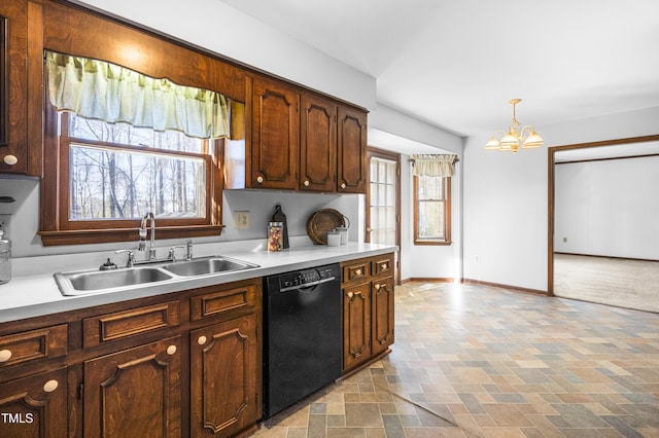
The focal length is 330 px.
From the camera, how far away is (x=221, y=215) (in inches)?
95.3

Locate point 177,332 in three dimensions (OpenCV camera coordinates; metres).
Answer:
(-0.70, 0.52, 1.53)

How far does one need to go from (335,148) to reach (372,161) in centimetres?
214

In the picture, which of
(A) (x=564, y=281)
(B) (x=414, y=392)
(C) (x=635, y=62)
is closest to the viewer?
(B) (x=414, y=392)

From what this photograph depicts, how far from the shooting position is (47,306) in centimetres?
118

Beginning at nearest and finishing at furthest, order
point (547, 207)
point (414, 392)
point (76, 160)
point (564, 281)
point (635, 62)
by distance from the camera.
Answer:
point (76, 160)
point (414, 392)
point (635, 62)
point (547, 207)
point (564, 281)

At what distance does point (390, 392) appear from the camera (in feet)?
7.51

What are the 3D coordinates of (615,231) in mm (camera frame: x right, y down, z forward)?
(6708, 302, 7809)

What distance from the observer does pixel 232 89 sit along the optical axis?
2098mm

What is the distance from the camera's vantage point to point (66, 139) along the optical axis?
1.81m

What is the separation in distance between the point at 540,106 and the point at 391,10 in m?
2.82

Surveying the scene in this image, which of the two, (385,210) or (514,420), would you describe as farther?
(385,210)

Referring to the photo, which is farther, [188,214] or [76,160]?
[188,214]

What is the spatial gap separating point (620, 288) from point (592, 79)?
374 cm

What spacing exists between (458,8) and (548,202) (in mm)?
3728

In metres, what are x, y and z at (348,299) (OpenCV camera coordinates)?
(0.14, 0.58, 2.40)

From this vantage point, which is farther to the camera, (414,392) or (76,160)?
(414,392)

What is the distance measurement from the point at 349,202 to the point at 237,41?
5.88 feet

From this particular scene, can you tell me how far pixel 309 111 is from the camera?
8.37 feet

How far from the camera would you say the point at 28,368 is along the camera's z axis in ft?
3.80

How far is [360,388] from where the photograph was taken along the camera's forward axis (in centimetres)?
234

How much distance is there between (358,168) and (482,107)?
209 centimetres

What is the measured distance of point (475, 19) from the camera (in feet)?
7.17
